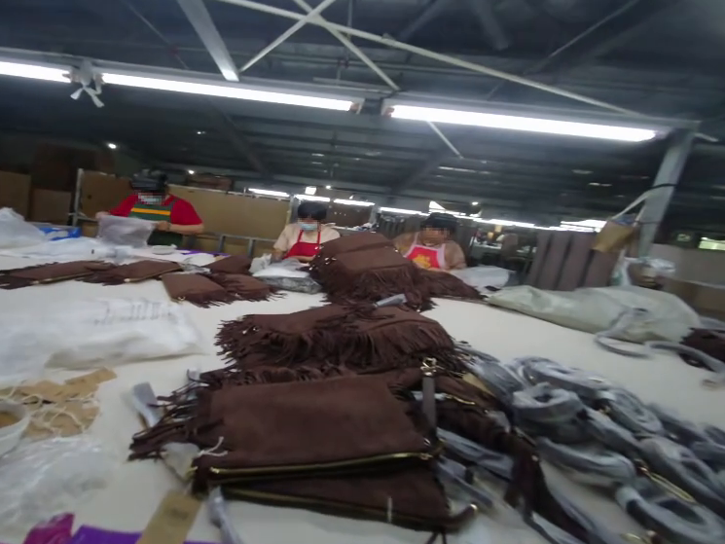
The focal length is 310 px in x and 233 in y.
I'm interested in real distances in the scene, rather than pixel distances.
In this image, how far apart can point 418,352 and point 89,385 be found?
1.995ft

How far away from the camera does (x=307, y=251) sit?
6.755 ft

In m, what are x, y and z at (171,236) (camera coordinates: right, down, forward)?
(-1.315, -0.317, 1.901)

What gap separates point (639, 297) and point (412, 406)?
1.542 m

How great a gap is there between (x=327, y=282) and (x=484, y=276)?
104.5 cm

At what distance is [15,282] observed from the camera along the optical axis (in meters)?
0.788

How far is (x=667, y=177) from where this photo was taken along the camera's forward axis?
1.553 meters

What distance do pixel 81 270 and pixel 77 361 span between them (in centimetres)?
74.7

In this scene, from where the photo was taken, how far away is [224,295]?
98.7 cm

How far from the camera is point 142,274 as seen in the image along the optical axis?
103.9 cm

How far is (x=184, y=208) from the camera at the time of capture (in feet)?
6.075

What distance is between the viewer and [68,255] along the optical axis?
1119 millimetres

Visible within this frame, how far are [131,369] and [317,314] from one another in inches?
16.31

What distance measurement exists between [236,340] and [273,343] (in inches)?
4.24

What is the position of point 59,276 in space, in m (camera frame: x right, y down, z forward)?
(-1.029, 0.030, 0.893)

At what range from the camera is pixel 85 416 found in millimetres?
415

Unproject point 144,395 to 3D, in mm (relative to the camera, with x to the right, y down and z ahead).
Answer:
(-342, 258, 468)

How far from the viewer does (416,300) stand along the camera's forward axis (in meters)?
1.253
